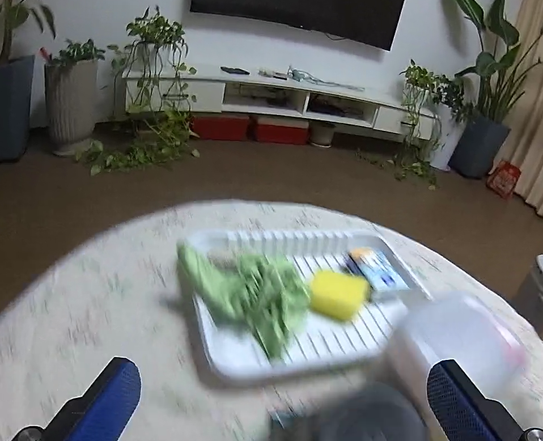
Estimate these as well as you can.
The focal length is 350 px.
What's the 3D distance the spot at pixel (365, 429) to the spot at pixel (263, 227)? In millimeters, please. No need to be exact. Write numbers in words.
Three hundred seventy-five millimetres.

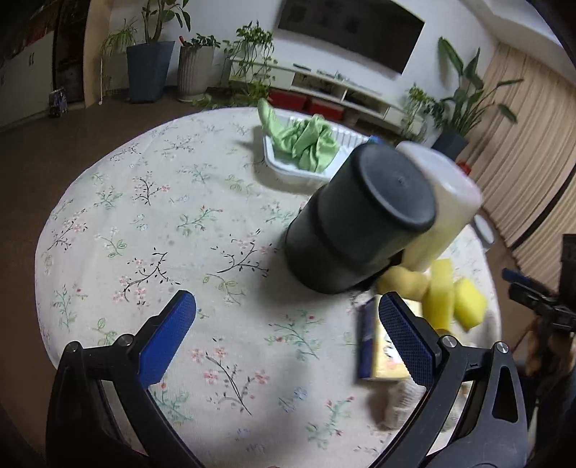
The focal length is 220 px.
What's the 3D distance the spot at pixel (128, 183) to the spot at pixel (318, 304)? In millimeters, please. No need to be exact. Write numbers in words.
Two hundred forty-five millimetres.

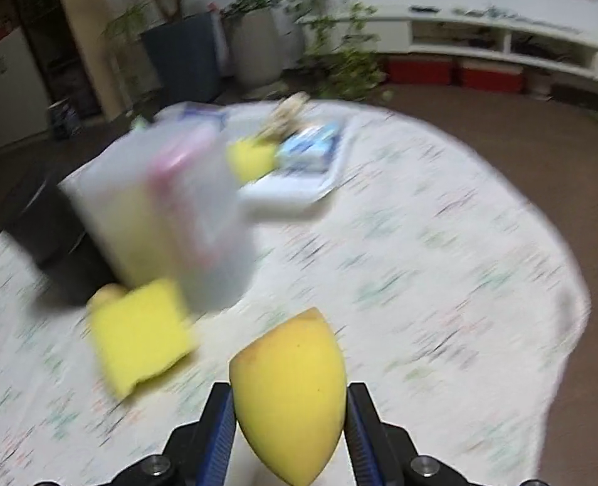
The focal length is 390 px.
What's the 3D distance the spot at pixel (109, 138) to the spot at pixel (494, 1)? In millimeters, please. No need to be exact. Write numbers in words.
Two thousand three hundred twenty-seven millimetres.

